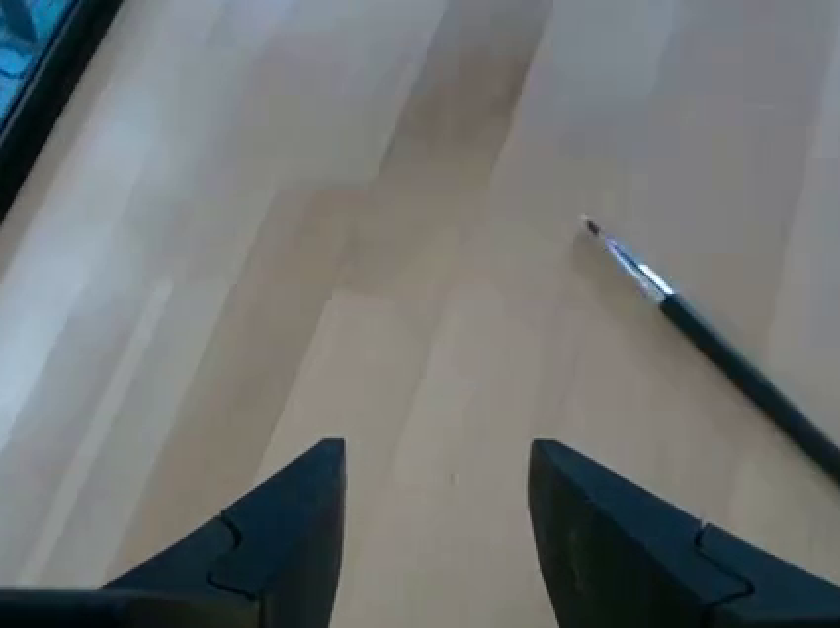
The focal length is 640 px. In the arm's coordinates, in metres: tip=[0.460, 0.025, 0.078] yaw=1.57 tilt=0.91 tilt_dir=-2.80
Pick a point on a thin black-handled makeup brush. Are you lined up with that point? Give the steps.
Thin black-handled makeup brush: pixel (704, 336)
Spot straight below the gripper: (526, 557)
Error right in the image: about 0.056 m
Error up in the image: about 0.052 m
Image right, in the arm's axes = (cos(yaw), sin(yaw)) = (cos(1.57), sin(1.57)) = (0.001, 1.000)
Image up, in the arm's axes = (-sin(yaw), cos(yaw)) = (-1.000, 0.001)
Move = error right * image right + error up * image up = 0.056 * (0.001, 1.000) + 0.052 * (-1.000, 0.001) = (-0.052, 0.056) m
Goal = tip + move = (0.460, 0.025) + (-0.052, 0.056) = (0.408, 0.081) m
Distance to move = sqrt((-0.052)^2 + 0.056^2) = 0.076 m
Lined up (within 0.02 m)? 0.076 >= 0.02, so no
